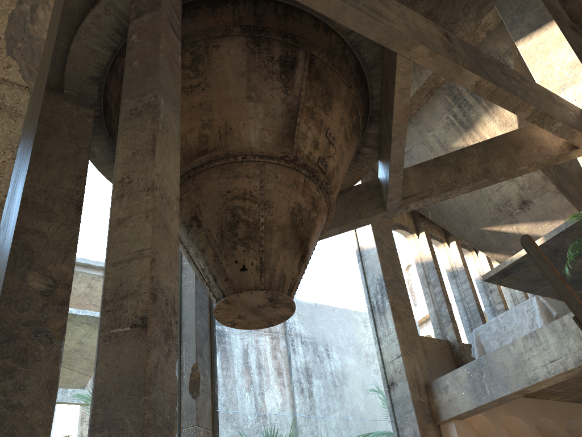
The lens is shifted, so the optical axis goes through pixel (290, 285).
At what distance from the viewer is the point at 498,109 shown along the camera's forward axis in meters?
9.38

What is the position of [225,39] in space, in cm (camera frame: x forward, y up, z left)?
(491, 242, 64)

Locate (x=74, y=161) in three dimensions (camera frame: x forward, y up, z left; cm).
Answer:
(541, 135, 235)

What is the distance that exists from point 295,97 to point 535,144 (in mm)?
3653

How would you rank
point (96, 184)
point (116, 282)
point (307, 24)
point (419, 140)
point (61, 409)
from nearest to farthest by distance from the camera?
point (116, 282)
point (307, 24)
point (419, 140)
point (61, 409)
point (96, 184)

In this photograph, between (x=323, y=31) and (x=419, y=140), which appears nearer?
(x=323, y=31)

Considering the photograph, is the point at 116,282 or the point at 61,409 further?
the point at 61,409

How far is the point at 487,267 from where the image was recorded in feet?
38.9

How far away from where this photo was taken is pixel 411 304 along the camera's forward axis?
204 feet

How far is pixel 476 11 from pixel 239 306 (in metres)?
7.45

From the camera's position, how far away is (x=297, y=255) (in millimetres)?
5037

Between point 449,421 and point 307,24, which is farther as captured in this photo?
point 449,421

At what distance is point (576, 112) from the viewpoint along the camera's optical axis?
257 inches

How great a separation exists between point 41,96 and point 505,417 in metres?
9.31

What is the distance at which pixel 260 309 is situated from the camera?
16.4ft

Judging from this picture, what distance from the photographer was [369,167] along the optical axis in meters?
7.28

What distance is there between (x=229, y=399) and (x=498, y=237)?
40300 millimetres

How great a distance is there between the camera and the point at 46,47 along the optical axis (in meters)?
1.53

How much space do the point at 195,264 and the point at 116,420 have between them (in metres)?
2.89

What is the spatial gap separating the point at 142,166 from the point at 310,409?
162 feet

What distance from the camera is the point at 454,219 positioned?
10747 mm

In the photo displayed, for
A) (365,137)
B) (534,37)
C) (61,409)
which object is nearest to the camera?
(365,137)

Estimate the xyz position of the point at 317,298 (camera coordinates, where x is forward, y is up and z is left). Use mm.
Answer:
(27452, -677, -1484)
